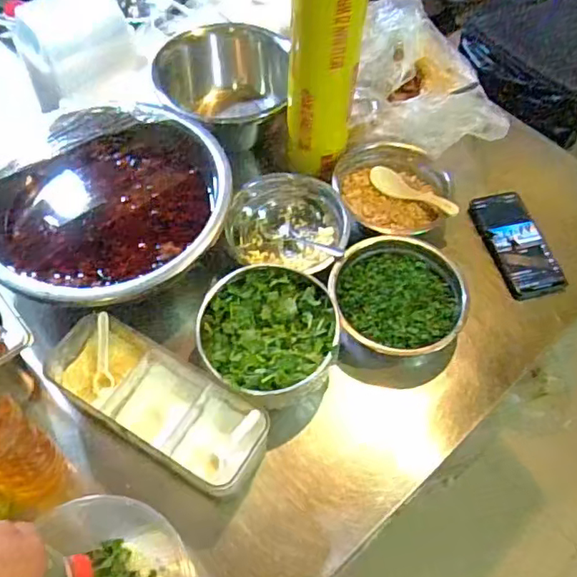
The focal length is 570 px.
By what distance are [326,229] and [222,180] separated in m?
0.161

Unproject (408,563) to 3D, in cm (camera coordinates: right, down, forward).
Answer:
(32.9, 75.5, 155.4)

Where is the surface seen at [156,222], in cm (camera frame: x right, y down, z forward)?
(-16.7, -8.3, 72.8)

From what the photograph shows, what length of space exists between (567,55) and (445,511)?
1.232 m

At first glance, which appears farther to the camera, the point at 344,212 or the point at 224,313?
the point at 344,212

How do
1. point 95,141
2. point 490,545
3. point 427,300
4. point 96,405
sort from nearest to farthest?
1. point 96,405
2. point 427,300
3. point 95,141
4. point 490,545

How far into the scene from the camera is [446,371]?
690mm

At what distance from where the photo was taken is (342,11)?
2.037ft

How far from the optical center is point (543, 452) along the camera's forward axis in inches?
62.28

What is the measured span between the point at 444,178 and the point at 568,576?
1134 mm

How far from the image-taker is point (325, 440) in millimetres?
636

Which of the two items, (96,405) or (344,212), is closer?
(96,405)

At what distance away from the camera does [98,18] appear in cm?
94.9

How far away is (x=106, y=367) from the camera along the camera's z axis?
2.039ft

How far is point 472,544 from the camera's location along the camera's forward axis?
58.24 inches

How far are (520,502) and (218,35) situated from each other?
1250 millimetres

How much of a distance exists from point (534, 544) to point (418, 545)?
300 mm

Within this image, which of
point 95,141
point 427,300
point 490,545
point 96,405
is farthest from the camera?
point 490,545

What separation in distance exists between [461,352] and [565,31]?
1227 mm

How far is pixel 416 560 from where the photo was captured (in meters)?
1.545

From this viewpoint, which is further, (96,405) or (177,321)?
(177,321)

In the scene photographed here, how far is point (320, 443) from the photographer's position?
0.633m

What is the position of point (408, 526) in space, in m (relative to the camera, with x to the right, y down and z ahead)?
(0.327, 0.648, 1.544)
